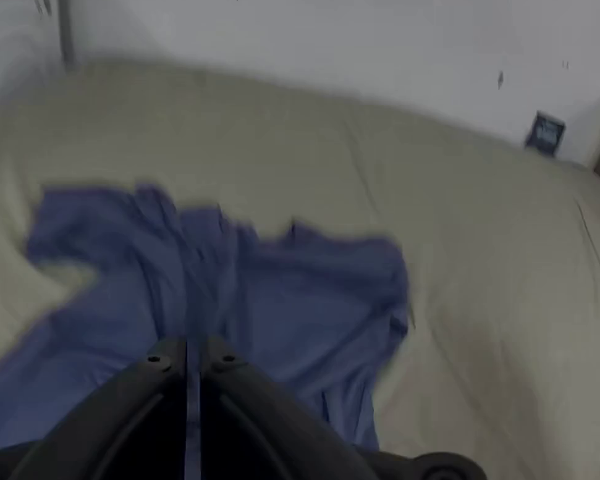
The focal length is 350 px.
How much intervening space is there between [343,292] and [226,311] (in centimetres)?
13.2

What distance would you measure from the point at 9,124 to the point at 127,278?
38.6 centimetres

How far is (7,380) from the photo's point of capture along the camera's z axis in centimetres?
21.1

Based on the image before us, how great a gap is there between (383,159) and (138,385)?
60.7 cm

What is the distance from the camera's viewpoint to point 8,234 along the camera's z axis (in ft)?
0.981

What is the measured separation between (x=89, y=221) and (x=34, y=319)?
12.9 cm

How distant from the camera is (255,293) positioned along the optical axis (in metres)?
0.358

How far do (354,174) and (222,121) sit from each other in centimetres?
24.2

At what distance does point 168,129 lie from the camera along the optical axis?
0.513 m

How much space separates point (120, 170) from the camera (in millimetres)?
421

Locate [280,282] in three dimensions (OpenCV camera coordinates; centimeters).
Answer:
(-1.9, 4.5, 37.7)

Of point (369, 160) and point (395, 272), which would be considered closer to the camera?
point (395, 272)

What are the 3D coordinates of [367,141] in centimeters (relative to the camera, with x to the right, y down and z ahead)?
(13.5, -18.1, 65.6)

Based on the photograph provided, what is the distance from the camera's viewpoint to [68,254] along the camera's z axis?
1.038 feet

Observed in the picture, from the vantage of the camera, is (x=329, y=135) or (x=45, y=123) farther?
(x=329, y=135)

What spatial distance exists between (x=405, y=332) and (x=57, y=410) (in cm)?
34.6

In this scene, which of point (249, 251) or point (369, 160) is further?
point (369, 160)

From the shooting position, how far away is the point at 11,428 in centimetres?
18.6

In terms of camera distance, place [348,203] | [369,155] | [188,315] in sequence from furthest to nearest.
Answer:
[369,155]
[348,203]
[188,315]

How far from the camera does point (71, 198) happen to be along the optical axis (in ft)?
1.136

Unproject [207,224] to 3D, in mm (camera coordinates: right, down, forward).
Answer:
(-105, -17, 396)

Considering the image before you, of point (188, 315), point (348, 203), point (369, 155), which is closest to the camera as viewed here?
point (188, 315)

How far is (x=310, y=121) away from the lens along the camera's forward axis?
2.134 ft
